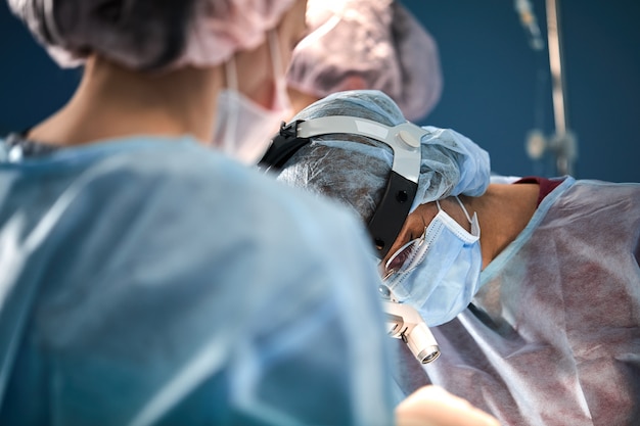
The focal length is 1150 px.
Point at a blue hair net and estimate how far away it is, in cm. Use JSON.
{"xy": [376, 157], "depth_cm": 145.3}
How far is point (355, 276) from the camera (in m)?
0.841
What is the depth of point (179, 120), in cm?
95.1
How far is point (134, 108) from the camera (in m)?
0.945
